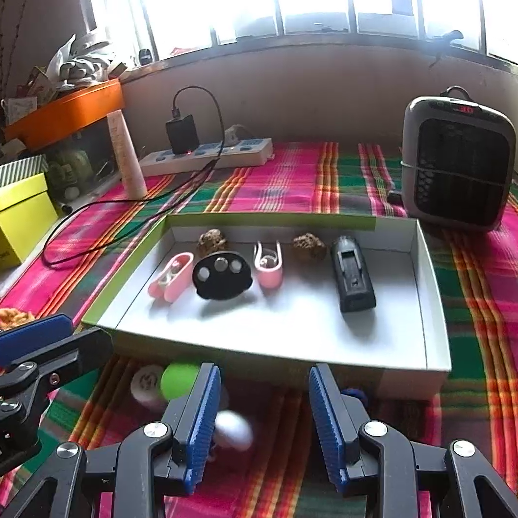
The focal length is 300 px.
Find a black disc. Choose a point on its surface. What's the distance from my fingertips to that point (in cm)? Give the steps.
Where the fingertips would meet: at (264, 379), depth ≈ 12.9 cm
Black disc: at (222, 274), depth ≈ 23.4 cm
Ahead = object depth - fingertip depth = 23.4 - 12.9 = 10.5 cm
Right of the fingertips ≈ -3.1 cm
Down from the fingertips ≈ -5.3 cm
Total distance = √(ahead² + right² + down²) = √(10.5² + (-3.1)² + (-5.3)²) = 12.2 cm
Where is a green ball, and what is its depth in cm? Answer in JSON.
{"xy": [179, 379], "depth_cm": 15.8}
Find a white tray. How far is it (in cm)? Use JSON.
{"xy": [289, 360], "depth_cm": 15.1}
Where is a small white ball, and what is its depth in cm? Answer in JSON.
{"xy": [233, 428], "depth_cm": 14.3}
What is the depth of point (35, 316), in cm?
26.4
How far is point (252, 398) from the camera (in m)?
0.176
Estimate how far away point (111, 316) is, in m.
0.224
